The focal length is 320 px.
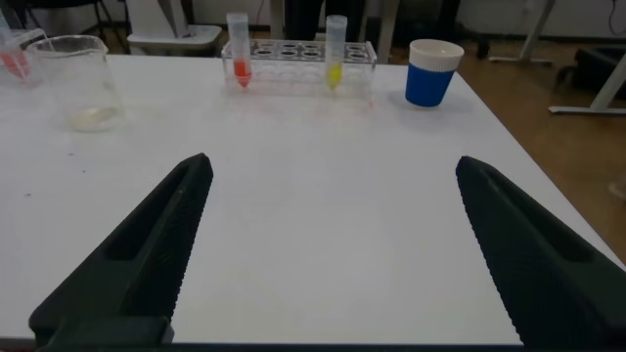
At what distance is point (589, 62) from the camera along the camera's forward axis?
223.4 centimetres

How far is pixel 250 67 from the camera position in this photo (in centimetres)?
53.1

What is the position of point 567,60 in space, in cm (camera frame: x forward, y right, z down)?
(287.5, 235.5, -109.3)

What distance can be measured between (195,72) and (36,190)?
1.131 feet

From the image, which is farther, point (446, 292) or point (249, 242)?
point (249, 242)

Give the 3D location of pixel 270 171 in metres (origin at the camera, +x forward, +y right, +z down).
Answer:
(0.384, -0.048, -0.009)

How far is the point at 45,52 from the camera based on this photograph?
0.38 metres

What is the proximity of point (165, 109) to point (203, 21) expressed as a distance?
10.688 ft

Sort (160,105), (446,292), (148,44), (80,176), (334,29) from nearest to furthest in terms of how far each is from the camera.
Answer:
1. (446,292)
2. (80,176)
3. (334,29)
4. (160,105)
5. (148,44)

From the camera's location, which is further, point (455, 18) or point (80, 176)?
point (455, 18)

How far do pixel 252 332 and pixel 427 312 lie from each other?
140mm

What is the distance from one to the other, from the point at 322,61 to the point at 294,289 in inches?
15.18

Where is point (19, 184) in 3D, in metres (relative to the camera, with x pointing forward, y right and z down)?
(0.353, -0.328, 0.005)

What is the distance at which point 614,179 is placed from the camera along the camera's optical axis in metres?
1.55

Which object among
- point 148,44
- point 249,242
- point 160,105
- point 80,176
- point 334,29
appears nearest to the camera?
point 249,242

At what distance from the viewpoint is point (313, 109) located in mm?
506

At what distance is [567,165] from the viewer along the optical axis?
163.1 cm

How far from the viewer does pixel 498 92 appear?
7.520 feet

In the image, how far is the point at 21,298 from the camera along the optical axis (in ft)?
0.83

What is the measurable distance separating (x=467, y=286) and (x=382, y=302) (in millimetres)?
77

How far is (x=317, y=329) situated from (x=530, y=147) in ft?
6.44

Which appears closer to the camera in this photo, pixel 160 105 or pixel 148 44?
pixel 160 105

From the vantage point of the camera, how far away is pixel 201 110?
0.49 metres
